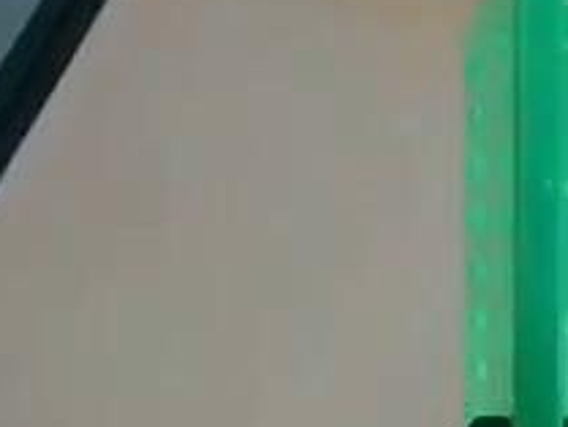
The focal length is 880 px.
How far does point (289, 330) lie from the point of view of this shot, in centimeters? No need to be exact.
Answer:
33 cm
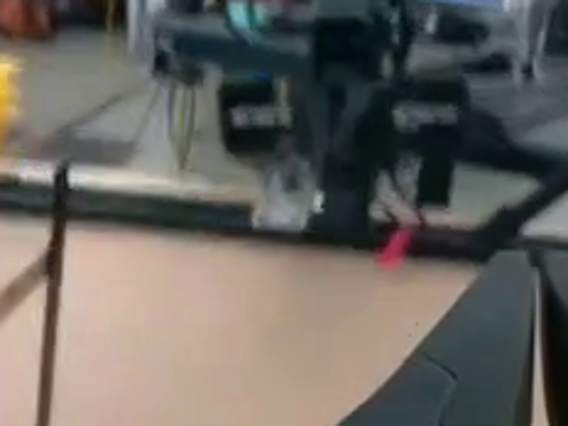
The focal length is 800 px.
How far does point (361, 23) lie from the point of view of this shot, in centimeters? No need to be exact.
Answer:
58 cm
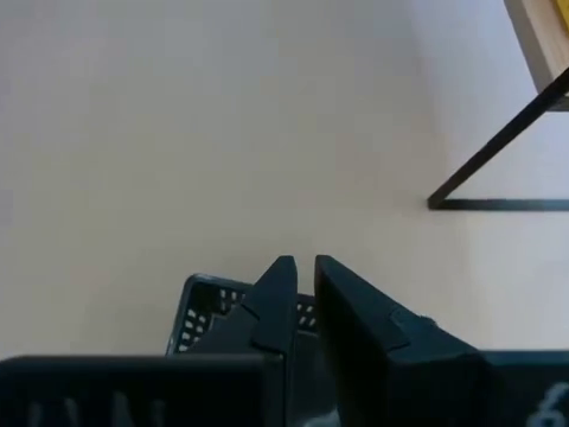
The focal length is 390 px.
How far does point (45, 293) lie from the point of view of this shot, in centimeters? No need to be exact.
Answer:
27 cm
